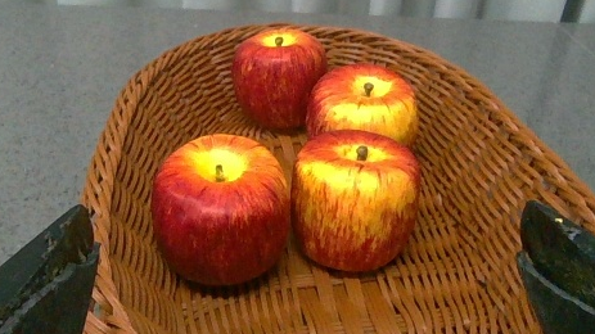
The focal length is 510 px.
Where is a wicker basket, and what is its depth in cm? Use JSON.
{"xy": [437, 326], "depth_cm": 24.0}
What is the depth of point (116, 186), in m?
0.26
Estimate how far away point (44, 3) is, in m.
0.72
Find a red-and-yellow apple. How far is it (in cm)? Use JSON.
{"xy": [280, 63], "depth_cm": 34.5}
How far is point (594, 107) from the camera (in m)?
0.45
